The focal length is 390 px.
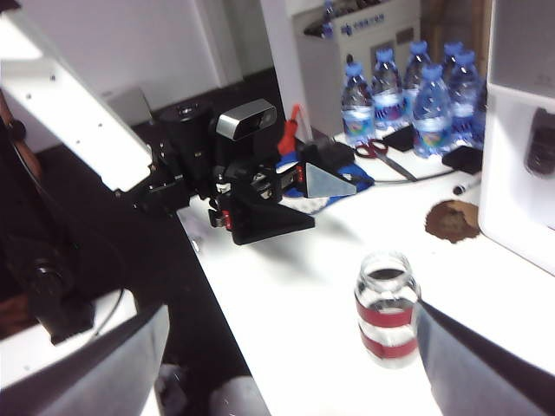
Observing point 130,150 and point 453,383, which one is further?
point 130,150

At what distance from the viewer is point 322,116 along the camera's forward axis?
233.1 cm

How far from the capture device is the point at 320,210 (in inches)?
26.83

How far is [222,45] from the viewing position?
3.50 meters

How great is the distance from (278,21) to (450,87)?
1.71 metres

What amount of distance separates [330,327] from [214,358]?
40.16 inches

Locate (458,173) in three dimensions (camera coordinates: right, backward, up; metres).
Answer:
(0.307, -0.692, 0.058)

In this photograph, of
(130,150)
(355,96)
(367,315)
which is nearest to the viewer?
(367,315)

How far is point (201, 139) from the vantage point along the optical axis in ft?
1.47

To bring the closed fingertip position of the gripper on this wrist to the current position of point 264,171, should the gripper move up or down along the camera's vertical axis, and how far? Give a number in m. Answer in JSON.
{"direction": "up", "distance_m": 0.075}

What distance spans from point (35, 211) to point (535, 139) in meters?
0.56

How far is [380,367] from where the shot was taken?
43.4cm

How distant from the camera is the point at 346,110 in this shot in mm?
826

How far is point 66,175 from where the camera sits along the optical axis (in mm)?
2983

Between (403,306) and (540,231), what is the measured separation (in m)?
0.29

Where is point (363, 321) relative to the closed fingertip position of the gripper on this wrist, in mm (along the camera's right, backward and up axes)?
(90, -300, -78)

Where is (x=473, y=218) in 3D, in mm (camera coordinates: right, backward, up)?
(287, -595, -18)

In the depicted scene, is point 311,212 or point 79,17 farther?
point 79,17

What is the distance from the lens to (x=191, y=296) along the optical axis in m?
1.67

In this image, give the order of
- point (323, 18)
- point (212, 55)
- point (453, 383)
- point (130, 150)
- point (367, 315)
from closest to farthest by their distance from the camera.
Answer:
point (453, 383) < point (367, 315) < point (130, 150) < point (323, 18) < point (212, 55)

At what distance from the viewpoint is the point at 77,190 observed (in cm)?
274.2

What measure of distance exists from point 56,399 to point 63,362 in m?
0.01

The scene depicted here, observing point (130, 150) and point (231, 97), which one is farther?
point (231, 97)

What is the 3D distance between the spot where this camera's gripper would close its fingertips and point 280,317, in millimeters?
434

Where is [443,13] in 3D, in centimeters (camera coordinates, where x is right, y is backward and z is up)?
(92.4, -227.3, 111.1)

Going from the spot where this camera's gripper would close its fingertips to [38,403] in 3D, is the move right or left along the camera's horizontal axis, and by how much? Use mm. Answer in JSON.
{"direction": "left", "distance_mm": 31}

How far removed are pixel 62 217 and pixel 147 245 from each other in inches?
64.26
